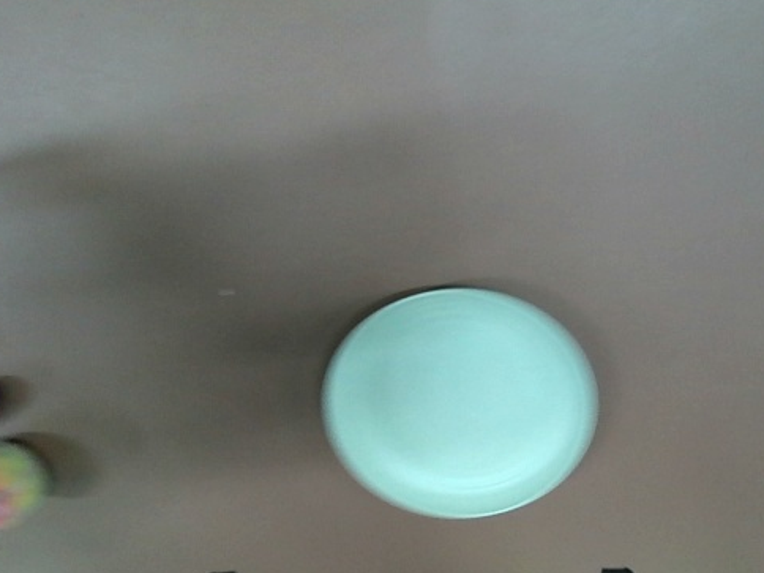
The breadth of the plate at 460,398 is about 232 mm.
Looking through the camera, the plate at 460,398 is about 534 mm away.
